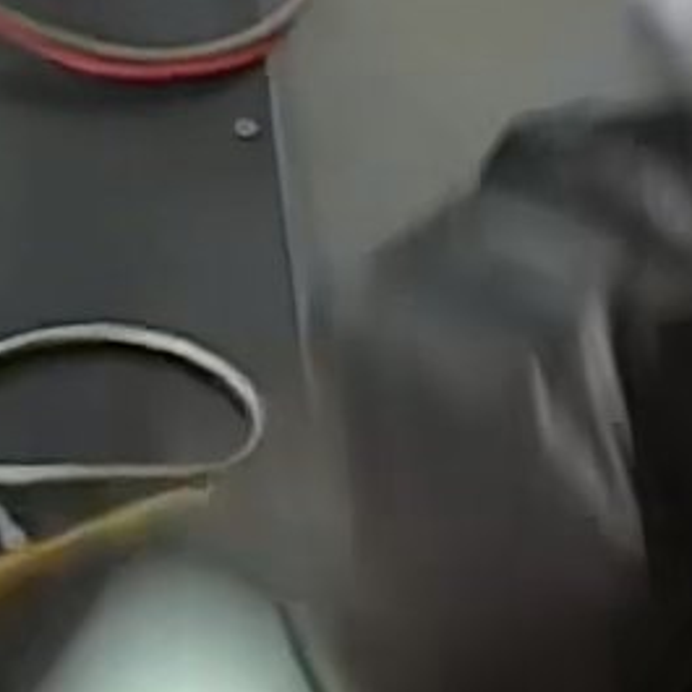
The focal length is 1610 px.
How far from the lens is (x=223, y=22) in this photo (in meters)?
0.510

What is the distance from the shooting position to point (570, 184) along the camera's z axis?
306 millimetres

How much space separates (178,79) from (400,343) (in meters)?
0.217

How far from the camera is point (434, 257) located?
292mm

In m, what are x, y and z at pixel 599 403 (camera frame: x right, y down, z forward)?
(0.038, 0.008, 0.250)

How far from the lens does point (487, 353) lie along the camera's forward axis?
26.8 cm

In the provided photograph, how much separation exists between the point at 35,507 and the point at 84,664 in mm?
184

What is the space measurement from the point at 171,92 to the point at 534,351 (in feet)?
0.764

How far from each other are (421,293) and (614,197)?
0.144 feet

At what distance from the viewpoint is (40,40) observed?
18.03 inches

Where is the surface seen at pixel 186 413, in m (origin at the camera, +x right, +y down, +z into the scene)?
(-0.040, 0.017, 0.406)

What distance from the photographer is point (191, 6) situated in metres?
0.507

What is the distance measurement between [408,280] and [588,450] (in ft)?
0.181

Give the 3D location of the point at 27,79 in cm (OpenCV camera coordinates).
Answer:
(-9.2, -7.7, 45.8)

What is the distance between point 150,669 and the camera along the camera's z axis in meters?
0.191

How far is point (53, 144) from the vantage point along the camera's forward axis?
0.457m

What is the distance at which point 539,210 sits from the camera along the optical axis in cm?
29.8
